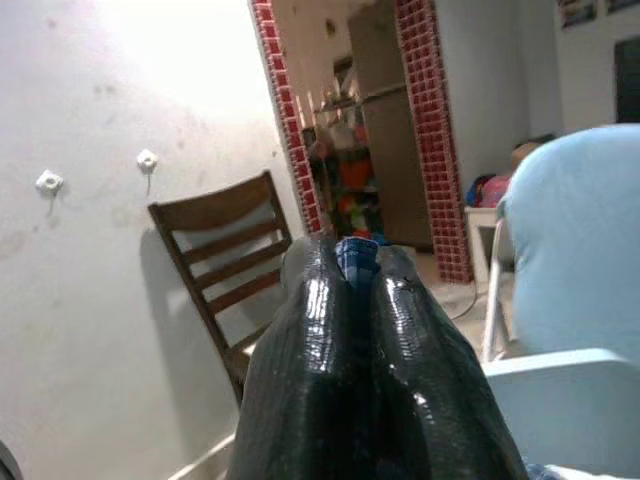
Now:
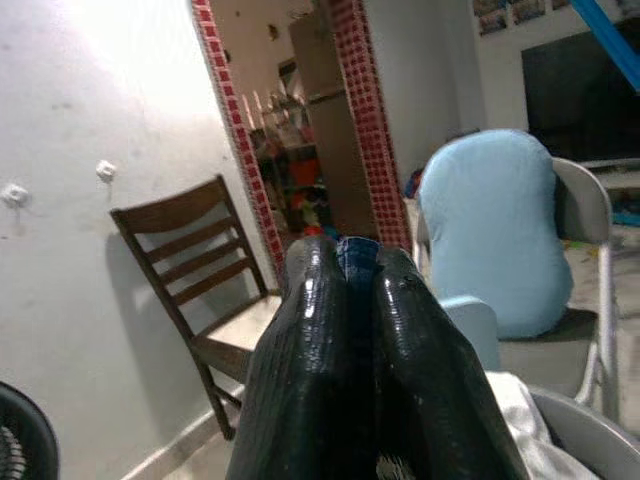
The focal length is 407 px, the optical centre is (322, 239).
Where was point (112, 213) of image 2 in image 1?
[150, 207]
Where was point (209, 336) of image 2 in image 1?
[245, 349]
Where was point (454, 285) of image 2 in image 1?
[549, 317]
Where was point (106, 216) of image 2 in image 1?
[144, 211]
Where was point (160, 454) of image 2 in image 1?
[186, 474]
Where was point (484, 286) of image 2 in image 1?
[592, 324]
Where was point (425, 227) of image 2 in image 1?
[509, 242]
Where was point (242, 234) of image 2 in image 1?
[288, 237]
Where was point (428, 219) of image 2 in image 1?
[515, 233]
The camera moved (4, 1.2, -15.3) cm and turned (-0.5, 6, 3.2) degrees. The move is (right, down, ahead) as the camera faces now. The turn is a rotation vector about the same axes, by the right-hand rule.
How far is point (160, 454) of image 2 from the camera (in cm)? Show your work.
In image 1: (186, 474)
Lens distortion: small
With the camera's turn undone = (186, 474) rotated by (0.5, -6, -3.2) degrees = (152, 487)
Shift in y = 487 - 454 = 33 px
Pixels from centre = 487 - 239 = 248 px
Depth = (focal length · move down - pixels from centre · move ahead) / shift = (407 · 1.2 - 248 · (-15.3)) / 33 = (488.4 - (-3794.4)) / 33 = 4282.8 / 33 = 129.8 cm
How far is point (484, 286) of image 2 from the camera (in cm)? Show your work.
In image 1: (592, 324)
Lens distortion: small
With the camera's turn undone = (592, 324) rotated by (0.5, -6, -3.2) degrees = (538, 302)
Shift in x = 538 - 484 = 54 px
Pixels from centre = 538 - 322 = 216 px
Depth = (focal length · move right - pixels from centre · move ahead) / shift = (407 · 4 - 216 · (-15.3)) / 54 = (1628 - (-3304.8)) / 54 = 4932.8 / 54 = 91.3 cm
